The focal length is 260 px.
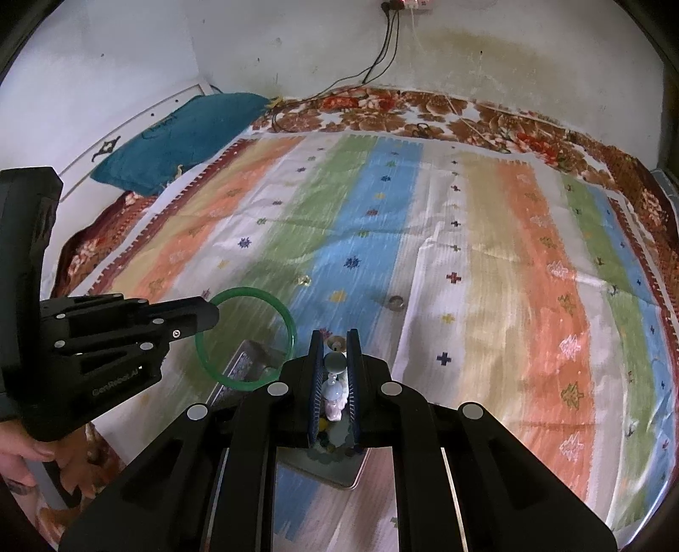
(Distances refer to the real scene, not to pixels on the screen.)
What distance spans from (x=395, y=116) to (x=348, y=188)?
44.2 centimetres

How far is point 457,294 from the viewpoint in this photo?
30.4 centimetres

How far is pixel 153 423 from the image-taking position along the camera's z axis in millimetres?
219

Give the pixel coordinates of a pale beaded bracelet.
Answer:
(333,384)

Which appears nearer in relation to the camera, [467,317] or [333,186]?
[467,317]

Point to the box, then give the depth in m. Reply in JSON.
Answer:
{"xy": [251, 361], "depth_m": 0.239}

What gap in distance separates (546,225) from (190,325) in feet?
1.83

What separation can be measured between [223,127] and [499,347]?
95.8 centimetres

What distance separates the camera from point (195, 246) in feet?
1.39

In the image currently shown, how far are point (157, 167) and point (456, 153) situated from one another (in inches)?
32.94

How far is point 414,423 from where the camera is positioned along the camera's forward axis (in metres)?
0.06

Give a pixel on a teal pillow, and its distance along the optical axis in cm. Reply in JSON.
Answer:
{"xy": [178, 136], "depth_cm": 62.9}

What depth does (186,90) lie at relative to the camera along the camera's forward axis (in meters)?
0.81

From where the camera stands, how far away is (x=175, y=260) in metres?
0.41

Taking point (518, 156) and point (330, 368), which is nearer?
point (330, 368)

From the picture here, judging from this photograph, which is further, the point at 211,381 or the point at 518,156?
the point at 518,156

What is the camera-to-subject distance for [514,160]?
0.52 metres

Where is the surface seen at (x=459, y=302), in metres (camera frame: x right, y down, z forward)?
(0.149, 0.030, 0.297)

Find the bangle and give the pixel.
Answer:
(289,323)

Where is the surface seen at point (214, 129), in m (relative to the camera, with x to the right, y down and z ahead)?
(-0.419, -0.497, 0.701)

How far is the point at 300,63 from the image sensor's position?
0.76 meters
